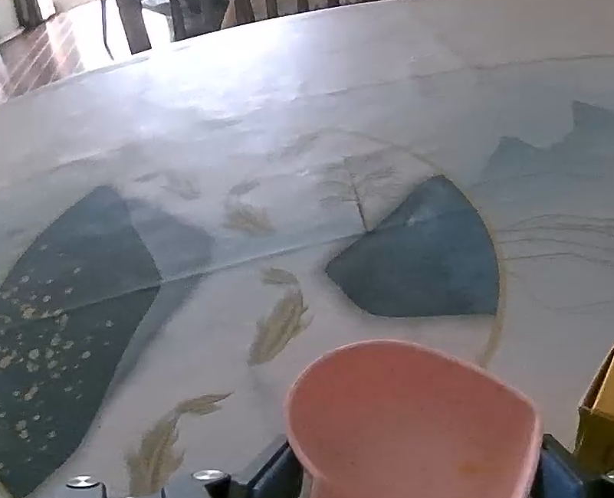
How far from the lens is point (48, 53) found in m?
3.222

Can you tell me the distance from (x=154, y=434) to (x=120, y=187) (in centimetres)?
16.5

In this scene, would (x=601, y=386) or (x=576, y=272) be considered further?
(x=576, y=272)

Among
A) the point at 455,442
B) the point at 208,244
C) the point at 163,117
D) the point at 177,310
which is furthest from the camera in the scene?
the point at 163,117

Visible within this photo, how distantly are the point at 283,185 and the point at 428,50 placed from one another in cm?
17.6

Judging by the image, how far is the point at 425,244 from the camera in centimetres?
23.0

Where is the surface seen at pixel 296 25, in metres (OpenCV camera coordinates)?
(-0.015, -0.186, 0.456)

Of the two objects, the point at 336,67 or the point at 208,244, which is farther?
the point at 336,67

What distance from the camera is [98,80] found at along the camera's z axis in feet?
1.469

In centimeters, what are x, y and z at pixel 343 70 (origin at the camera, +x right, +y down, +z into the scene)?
(2.1, -11.9, 37.2)

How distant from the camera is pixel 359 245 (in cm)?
23.6

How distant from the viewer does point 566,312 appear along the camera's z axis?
191 millimetres

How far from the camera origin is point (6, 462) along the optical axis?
18.3cm

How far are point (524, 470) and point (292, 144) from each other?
22.6 centimetres

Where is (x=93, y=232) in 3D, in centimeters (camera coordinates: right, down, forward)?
(-10.9, -1.0, 27.9)

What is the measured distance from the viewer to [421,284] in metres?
0.214

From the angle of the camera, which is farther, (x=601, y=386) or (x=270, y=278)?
(x=270, y=278)

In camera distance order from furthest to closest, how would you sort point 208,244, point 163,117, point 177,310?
point 163,117, point 208,244, point 177,310

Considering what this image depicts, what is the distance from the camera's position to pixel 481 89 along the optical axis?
329mm

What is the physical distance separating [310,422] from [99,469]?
0.287ft

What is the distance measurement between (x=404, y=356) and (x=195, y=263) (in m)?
0.128

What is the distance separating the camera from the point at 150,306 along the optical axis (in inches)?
9.08

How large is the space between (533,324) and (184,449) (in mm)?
126
